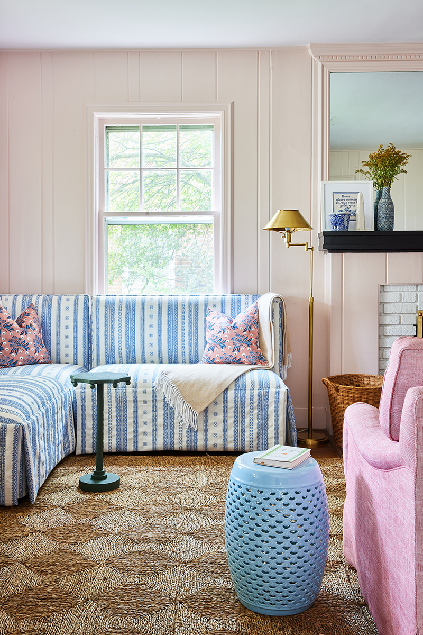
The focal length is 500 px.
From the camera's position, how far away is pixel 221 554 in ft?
6.14

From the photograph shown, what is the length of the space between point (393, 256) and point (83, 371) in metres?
2.33

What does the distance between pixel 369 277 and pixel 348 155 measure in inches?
36.6

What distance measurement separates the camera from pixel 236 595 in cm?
160

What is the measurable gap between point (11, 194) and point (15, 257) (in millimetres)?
485

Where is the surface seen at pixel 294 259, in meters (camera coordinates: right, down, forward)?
(0.63, -0.44, 3.78)

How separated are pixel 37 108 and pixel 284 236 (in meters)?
2.13

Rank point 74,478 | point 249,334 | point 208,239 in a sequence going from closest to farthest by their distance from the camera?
1. point 74,478
2. point 249,334
3. point 208,239

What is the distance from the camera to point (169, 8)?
10.3ft

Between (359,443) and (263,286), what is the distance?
243cm

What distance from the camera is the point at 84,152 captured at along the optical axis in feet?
12.5

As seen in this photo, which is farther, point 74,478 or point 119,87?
point 119,87

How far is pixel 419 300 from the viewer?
3590 mm

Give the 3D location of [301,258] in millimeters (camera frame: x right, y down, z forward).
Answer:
(683, -449, 3775)

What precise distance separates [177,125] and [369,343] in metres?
2.21

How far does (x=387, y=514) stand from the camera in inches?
49.0

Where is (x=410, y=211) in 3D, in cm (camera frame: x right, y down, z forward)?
(146, -77, 364)

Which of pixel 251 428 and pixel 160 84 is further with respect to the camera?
pixel 160 84

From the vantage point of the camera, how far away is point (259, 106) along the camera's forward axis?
3760 mm

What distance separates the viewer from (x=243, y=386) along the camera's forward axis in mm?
2994

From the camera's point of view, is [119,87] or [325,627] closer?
[325,627]

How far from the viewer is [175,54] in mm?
3762

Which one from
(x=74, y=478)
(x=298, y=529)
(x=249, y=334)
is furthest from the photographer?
(x=249, y=334)
